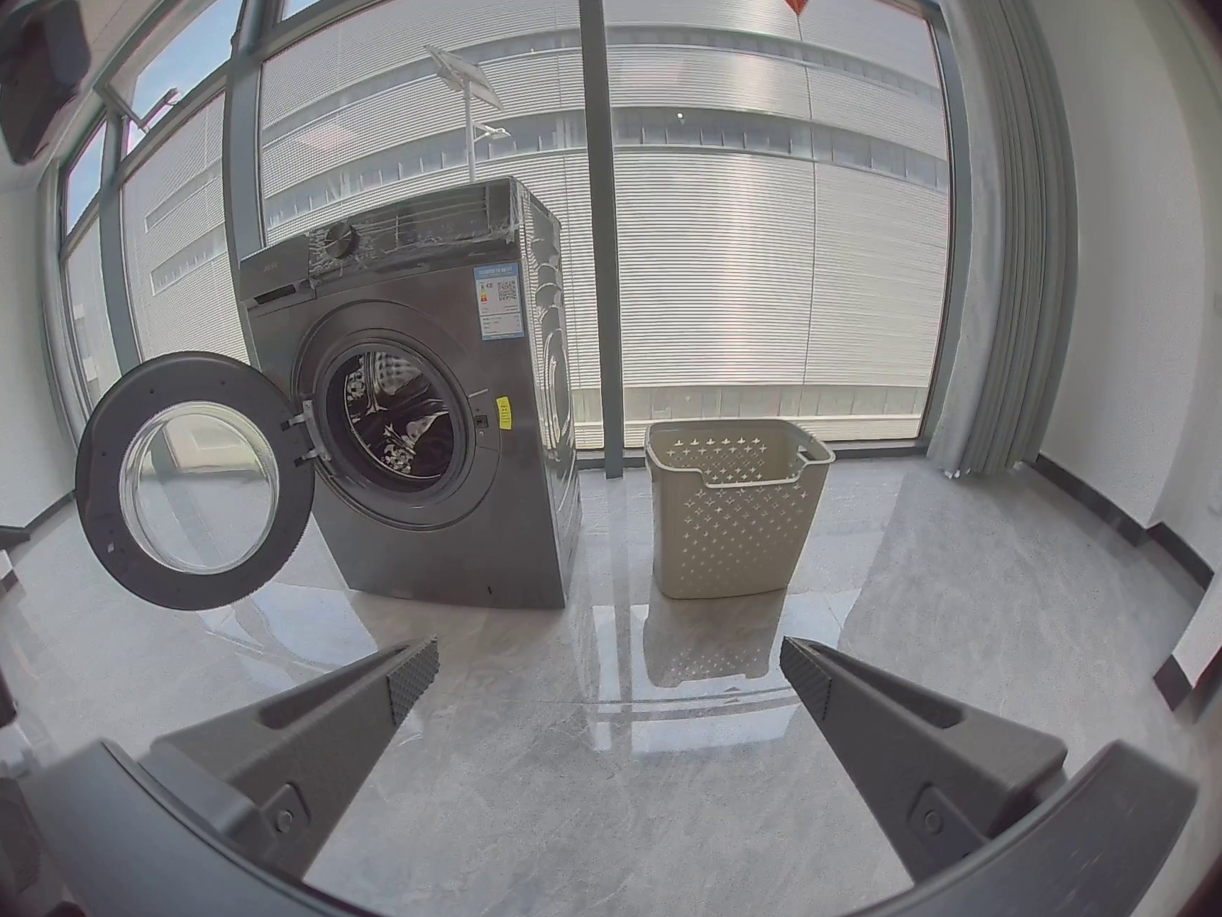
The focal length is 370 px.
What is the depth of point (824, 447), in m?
0.709
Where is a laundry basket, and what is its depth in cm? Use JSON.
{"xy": [729, 465], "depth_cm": 91.0}
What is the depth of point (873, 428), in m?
1.400
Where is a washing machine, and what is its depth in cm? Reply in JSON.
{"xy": [407, 409], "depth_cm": 63.9}
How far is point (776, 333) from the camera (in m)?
1.229
